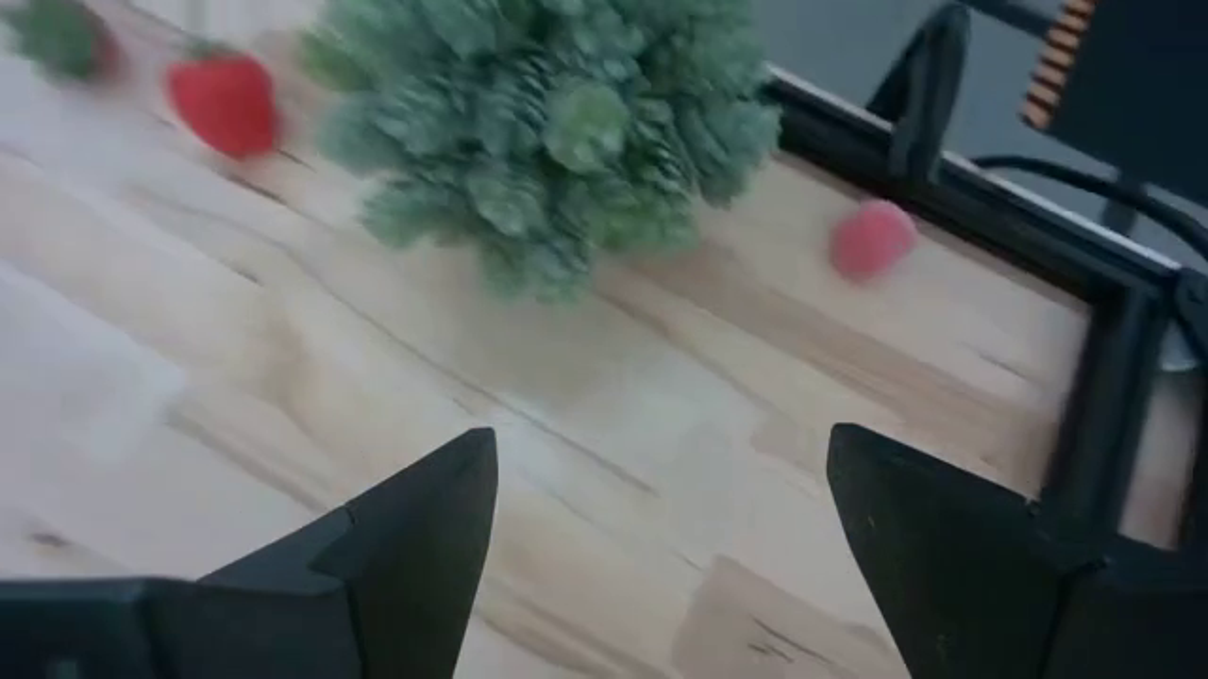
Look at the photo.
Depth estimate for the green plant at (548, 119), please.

~147 mm.

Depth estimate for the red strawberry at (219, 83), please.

~253 mm.

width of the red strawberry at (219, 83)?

~39 mm.

